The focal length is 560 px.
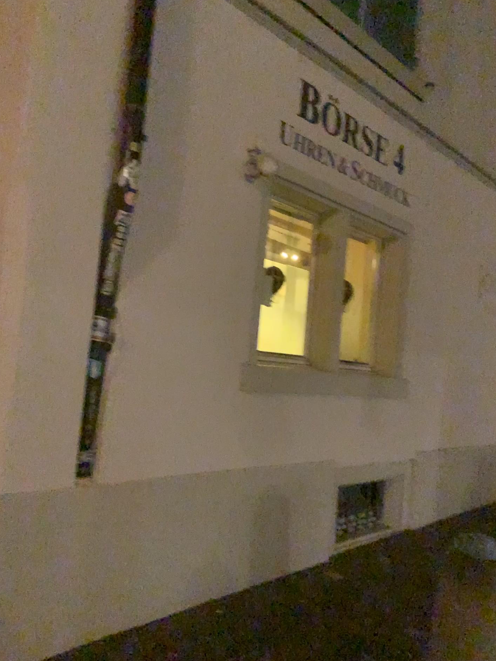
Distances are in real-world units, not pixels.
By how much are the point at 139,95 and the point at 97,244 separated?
82 cm

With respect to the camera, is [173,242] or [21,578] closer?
[21,578]

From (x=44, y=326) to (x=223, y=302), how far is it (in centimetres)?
114

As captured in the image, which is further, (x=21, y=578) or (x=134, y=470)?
(x=134, y=470)

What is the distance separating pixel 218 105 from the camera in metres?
3.29

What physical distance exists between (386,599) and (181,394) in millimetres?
1862

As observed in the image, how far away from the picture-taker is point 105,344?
9.11 ft

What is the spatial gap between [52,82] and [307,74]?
1976 mm

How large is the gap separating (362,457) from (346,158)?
93.1 inches

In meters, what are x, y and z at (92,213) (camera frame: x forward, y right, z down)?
(2.70, -0.75, -0.57)

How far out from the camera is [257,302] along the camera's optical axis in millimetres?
3619

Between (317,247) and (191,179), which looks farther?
(317,247)

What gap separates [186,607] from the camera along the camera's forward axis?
322 centimetres

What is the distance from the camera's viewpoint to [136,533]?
2.93 m

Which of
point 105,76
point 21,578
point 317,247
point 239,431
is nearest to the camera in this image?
point 21,578

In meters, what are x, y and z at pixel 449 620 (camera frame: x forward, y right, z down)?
(2.64, 0.94, 1.36)

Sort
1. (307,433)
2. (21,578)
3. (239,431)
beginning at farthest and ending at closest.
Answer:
(307,433) → (239,431) → (21,578)

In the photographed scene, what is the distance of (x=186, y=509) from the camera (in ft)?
10.4

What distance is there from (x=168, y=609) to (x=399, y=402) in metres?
2.68

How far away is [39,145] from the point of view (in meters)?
2.49

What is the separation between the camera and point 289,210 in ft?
13.9

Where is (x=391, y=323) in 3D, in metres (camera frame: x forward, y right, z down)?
(4.84, 1.24, -0.06)

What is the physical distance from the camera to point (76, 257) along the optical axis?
104 inches
